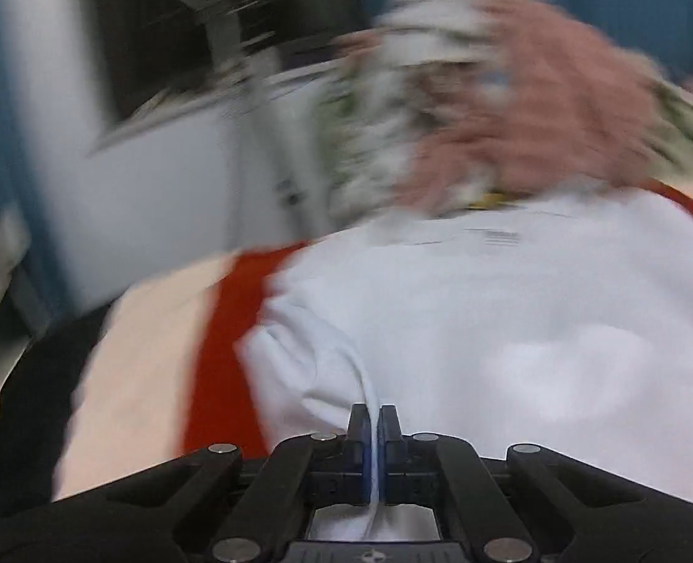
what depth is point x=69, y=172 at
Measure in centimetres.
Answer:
approx. 137.0 cm
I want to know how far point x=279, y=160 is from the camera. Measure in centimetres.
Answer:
approx. 117.5 cm
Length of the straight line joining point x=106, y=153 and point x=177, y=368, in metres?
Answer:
approx. 1.394 m
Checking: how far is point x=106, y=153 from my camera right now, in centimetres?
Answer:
approx. 136.5 cm
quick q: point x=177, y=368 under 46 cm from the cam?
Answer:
yes
